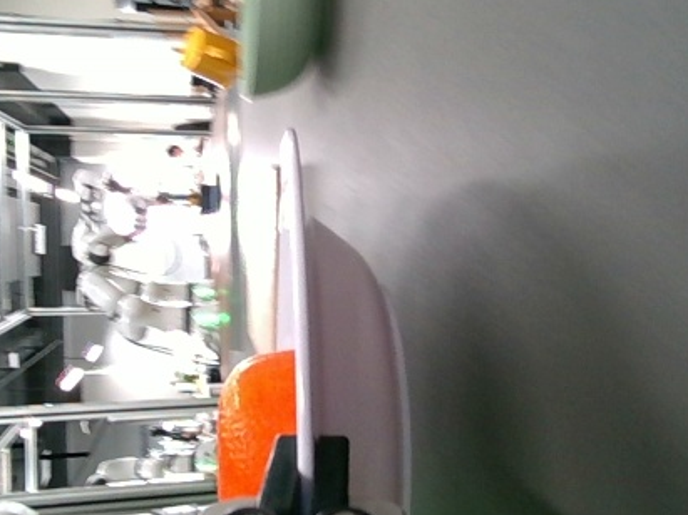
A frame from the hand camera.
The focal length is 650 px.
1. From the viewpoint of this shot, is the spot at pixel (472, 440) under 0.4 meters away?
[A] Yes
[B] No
A
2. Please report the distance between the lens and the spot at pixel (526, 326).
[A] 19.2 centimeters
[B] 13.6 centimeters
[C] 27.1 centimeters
A
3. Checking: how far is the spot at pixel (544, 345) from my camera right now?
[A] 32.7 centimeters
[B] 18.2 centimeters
B
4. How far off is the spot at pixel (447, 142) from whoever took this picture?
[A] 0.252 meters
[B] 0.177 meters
A
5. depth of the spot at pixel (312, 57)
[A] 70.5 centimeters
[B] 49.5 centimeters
B
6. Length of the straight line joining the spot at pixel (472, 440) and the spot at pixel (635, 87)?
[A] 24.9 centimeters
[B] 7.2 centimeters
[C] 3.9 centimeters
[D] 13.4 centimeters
D
